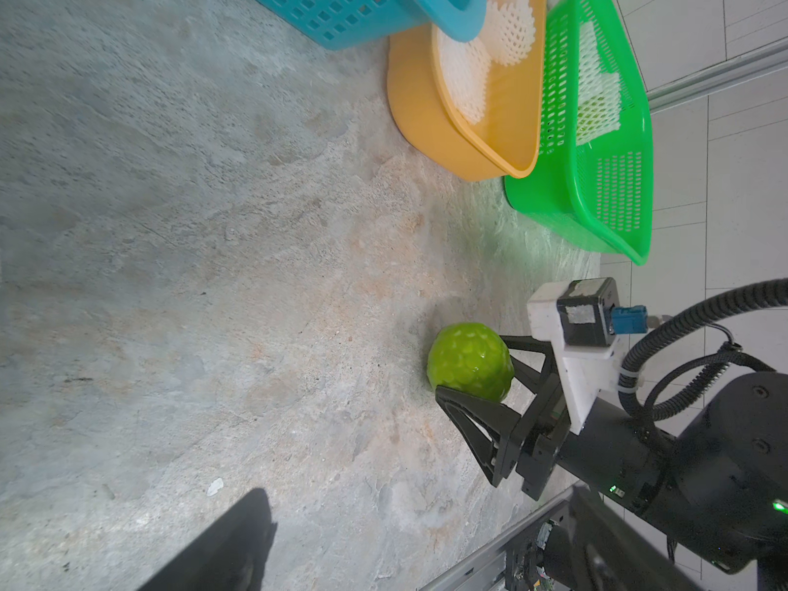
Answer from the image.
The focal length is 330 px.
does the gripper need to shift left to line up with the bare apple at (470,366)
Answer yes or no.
No

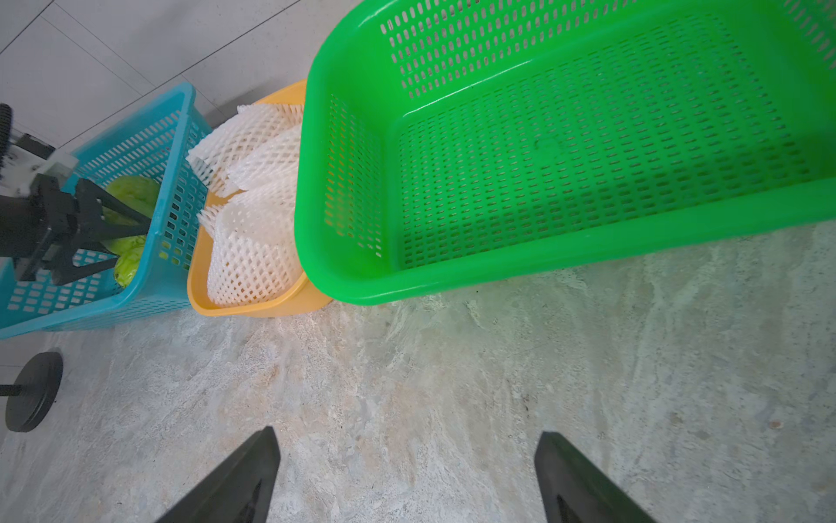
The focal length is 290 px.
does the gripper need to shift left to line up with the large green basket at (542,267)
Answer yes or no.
No

